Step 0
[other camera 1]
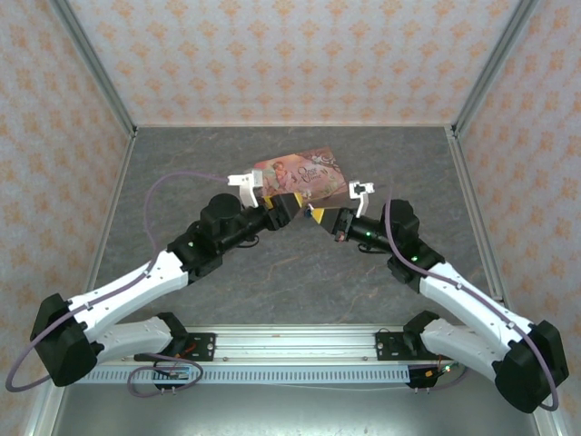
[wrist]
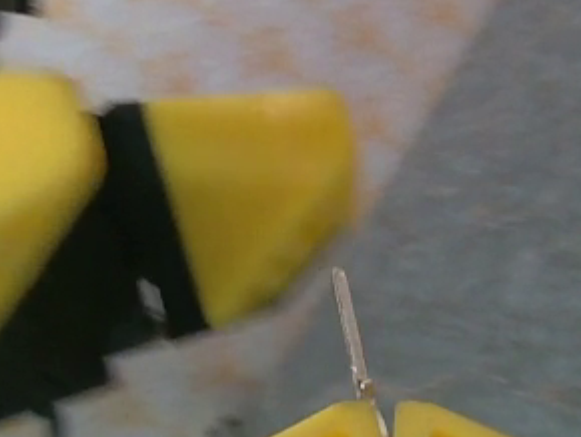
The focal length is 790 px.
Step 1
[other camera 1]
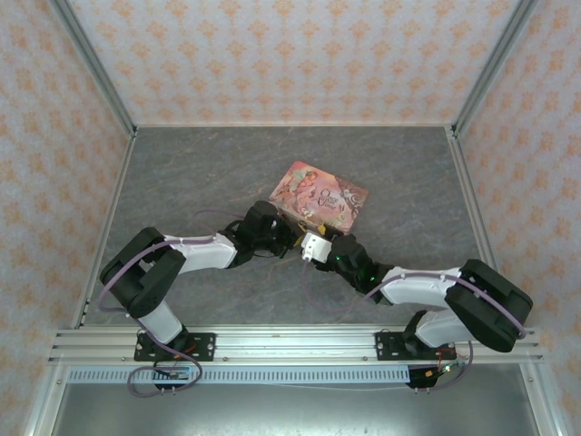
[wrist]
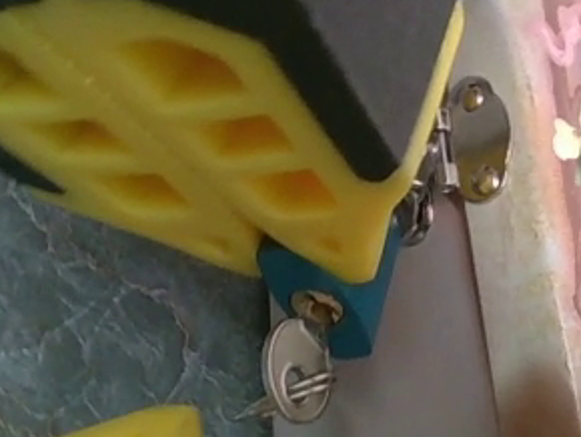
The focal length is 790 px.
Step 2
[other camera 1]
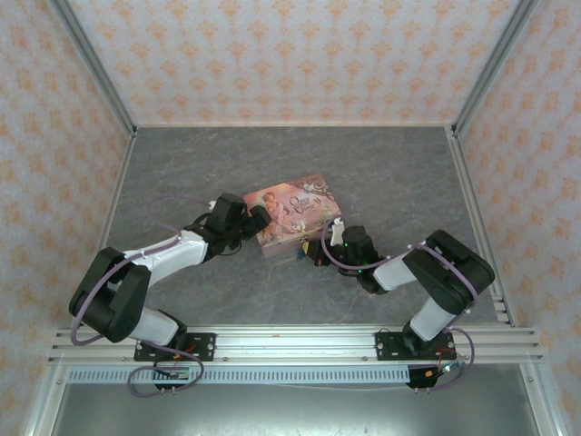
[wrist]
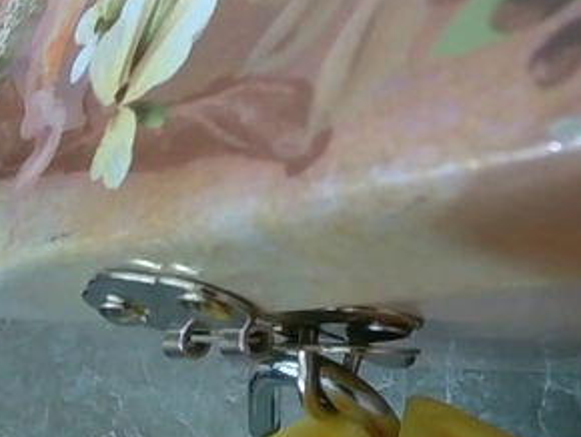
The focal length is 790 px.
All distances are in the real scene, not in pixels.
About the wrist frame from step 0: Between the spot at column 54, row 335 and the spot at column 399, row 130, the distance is 25.7in.
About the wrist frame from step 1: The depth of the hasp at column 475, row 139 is 5.1in.
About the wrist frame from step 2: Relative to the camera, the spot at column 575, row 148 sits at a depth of 1.5in.
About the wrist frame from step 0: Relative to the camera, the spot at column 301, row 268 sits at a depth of 7.3in.
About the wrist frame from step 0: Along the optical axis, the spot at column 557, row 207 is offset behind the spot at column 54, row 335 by 12.8in.
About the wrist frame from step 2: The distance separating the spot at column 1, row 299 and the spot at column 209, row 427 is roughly 4.0in.
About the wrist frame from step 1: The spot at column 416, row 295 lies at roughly 5.4in from the camera.
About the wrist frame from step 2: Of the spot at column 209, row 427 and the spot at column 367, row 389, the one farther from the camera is the spot at column 209, row 427.
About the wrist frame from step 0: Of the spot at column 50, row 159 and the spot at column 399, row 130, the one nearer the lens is the spot at column 50, row 159.
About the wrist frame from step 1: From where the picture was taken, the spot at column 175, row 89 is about 3.0in away.
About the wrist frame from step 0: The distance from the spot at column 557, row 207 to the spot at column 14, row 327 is 16.1in.
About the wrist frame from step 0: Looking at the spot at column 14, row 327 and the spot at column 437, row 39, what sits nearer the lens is the spot at column 14, row 327.
